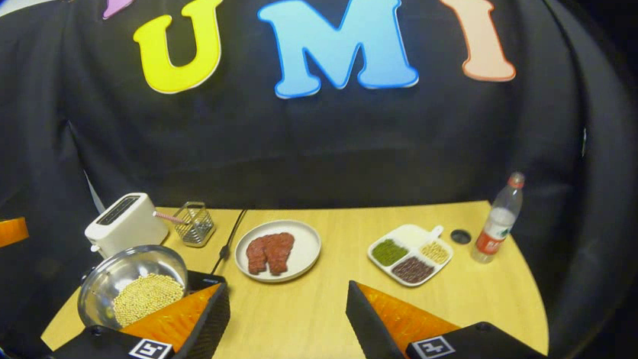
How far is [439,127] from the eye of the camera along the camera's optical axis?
57.9 cm

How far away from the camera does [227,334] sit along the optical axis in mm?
334

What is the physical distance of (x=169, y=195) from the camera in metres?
0.77

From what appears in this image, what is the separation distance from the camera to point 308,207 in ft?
2.40

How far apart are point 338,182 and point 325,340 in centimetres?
45.9

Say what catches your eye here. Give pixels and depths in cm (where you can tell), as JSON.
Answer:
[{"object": "bottle", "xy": [498, 217]}, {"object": "divided dish", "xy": [409, 259], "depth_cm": 46.2}]

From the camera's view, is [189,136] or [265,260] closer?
[265,260]

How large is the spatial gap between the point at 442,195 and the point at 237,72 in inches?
27.45

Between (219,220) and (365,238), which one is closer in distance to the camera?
(365,238)

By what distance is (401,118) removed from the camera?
578mm

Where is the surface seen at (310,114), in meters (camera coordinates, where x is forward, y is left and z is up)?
(0.595, 0.017, 0.184)

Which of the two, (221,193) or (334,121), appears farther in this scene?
(221,193)

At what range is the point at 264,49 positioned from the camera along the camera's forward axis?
0.52 metres

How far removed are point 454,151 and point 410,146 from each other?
0.450 ft

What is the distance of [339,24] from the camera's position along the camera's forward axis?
0.47 meters

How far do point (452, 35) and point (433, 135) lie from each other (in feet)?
1.03

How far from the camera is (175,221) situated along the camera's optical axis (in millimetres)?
539

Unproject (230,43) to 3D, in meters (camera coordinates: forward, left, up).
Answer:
(0.515, 0.214, 0.404)
